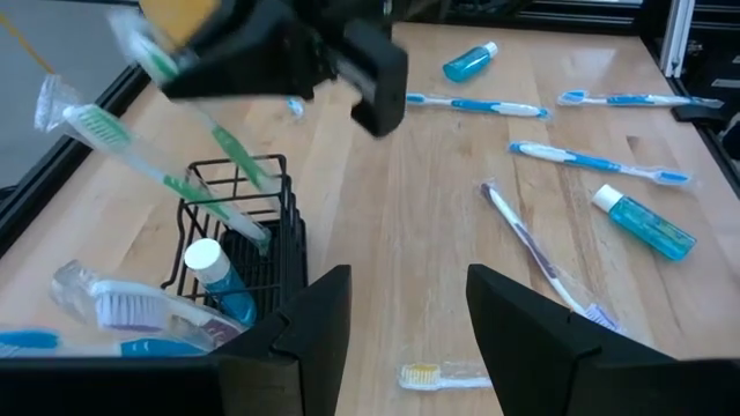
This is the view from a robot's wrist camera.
Turn the image a quarter turn counterclockwise. Which of the handle seen at 241,156 or the teal tube seen at 217,281 would then be further right?
Answer:
The teal tube
Laying a cloth over one half of the frame, right or left, which half leaves the handle seen at 241,156 uncovered?
Answer:
Right
Suppose an object were set at the exact midpoint of the teal tube seen at 217,281 and the wrapped toothbrush seen at 102,125. Would it show up left of the teal tube seen at 217,281 in the image?
Answer:
Yes
Suppose the camera were aimed squarely at the handle seen at 241,156. Which way, right or left, should it pan to center the wrapped toothbrush seen at 102,125?
Answer:
Left
